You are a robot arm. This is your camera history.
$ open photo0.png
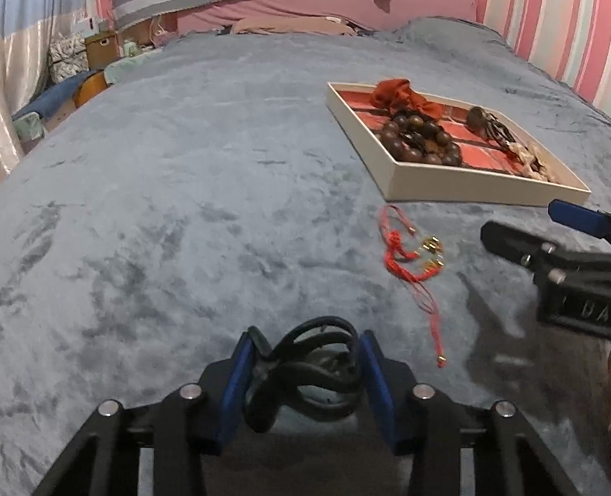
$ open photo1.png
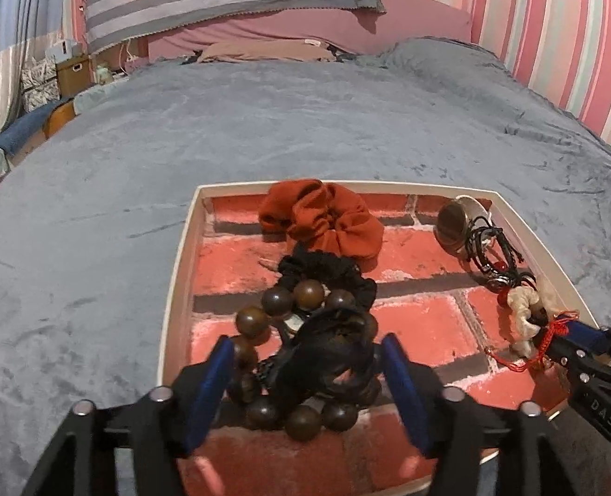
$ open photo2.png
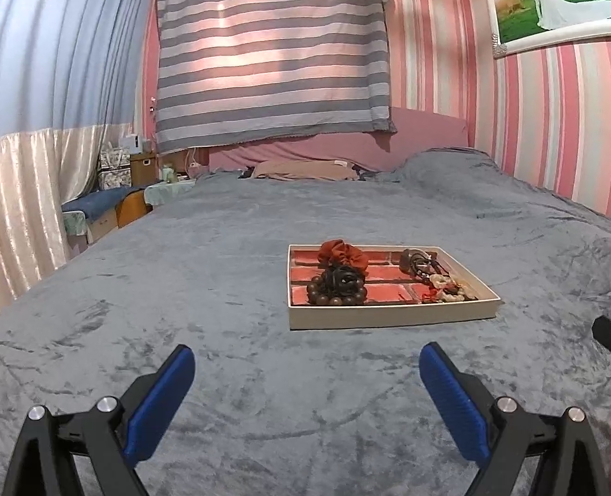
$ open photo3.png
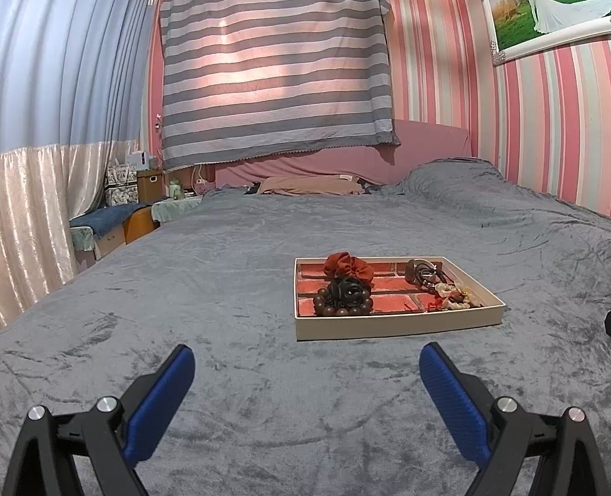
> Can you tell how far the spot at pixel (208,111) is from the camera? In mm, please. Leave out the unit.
1878
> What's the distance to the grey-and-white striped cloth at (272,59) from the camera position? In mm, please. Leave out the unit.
1771
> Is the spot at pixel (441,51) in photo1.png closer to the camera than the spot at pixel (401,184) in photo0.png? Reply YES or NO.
NO
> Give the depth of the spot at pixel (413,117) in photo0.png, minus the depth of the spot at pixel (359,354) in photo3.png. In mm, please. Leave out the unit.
-47
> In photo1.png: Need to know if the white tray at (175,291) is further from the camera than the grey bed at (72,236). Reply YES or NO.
NO
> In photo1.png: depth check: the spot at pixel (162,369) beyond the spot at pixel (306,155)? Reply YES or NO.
NO
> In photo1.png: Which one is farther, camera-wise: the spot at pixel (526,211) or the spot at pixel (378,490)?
spot at pixel (526,211)
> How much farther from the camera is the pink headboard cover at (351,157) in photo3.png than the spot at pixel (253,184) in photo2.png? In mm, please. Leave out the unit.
544
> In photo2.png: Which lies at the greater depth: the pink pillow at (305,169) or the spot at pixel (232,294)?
pink pillow at (305,169)
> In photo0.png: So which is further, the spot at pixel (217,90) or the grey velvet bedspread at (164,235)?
spot at pixel (217,90)
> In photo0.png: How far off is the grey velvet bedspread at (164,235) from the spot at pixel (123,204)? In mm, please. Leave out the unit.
66
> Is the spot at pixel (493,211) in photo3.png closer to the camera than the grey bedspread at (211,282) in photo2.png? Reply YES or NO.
NO
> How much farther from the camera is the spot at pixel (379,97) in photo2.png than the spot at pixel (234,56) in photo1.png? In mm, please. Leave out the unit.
668
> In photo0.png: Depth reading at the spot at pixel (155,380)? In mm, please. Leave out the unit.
118
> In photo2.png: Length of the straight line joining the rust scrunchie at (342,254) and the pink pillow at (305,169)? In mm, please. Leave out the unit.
1393
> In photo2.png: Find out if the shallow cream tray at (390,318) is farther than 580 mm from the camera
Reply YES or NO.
NO
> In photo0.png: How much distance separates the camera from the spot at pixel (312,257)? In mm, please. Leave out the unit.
177
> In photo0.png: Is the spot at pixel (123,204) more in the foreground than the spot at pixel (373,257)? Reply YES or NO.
NO
